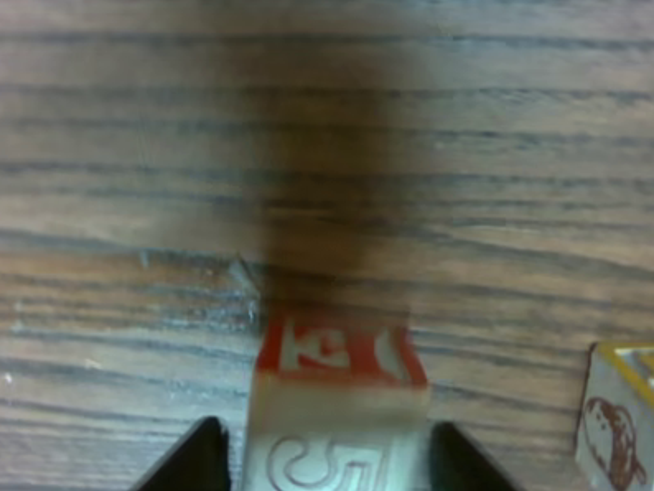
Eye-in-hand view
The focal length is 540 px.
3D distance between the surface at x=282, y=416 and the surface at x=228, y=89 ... 59 mm
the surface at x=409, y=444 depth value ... 85 mm
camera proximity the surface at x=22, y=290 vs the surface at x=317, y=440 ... The surface at x=317, y=440
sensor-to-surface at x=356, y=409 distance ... 84 mm
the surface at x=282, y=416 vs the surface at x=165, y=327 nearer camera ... The surface at x=282, y=416
